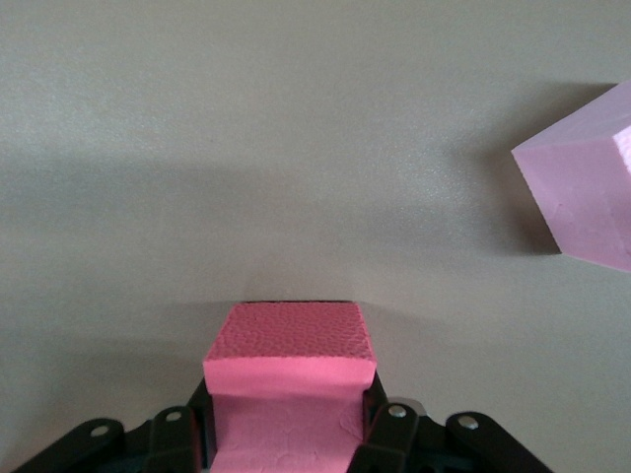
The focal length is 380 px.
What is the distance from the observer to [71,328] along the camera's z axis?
0.611 ft

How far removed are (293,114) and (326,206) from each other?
0.045 meters

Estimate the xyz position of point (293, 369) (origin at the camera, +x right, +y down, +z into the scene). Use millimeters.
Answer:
(-8, 43, 126)

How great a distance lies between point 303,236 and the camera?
0.184 meters

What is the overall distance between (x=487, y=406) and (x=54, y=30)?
0.906ft

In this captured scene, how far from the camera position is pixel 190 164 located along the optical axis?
176mm

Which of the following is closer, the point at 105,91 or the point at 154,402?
the point at 105,91

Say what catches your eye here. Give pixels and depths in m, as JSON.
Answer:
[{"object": "bright pink block", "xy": [290, 344], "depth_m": 0.135}]

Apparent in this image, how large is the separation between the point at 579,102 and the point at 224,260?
183mm

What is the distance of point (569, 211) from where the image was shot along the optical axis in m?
0.162

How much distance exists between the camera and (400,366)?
19.6 cm

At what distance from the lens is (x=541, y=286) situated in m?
0.191

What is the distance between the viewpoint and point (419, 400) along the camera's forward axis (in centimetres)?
20.0

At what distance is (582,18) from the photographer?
172 millimetres

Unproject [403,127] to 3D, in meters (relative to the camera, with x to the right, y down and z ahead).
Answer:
(0.040, -0.051, 0.177)

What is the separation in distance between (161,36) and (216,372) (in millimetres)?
145

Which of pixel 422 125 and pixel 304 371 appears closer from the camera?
pixel 304 371
